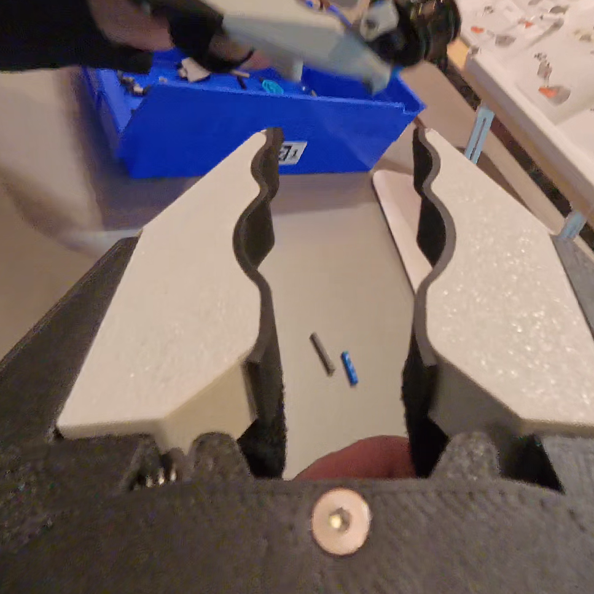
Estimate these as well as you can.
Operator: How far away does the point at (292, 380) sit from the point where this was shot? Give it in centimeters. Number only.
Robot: 35.7
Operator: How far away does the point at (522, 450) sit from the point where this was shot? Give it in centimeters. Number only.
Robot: 6.7
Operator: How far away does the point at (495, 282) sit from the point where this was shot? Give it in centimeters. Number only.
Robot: 8.1
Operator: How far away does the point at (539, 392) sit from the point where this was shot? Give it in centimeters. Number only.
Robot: 6.8
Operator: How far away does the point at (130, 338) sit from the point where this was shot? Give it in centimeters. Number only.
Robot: 7.9
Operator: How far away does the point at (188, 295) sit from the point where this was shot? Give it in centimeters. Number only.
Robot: 8.4
